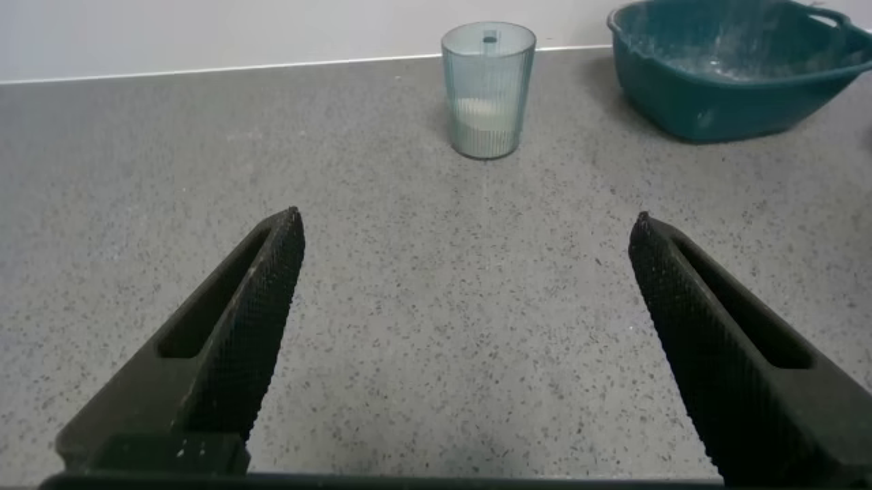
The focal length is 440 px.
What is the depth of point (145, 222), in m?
0.41
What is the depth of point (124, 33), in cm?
61.7
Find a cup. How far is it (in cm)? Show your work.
Location: (487, 90)
Opposite edges: (446, 90), (526, 90)
Span in the image = 526 − 446 = 80 px
Actual span ≈ 7.2 cm
Depth = focal length × actual span ÷ span in the image = 440 × 7.2 ÷ 80 = 39.6 cm
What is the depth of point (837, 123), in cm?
44.8
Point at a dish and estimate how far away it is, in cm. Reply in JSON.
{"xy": [737, 61], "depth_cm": 51.0}
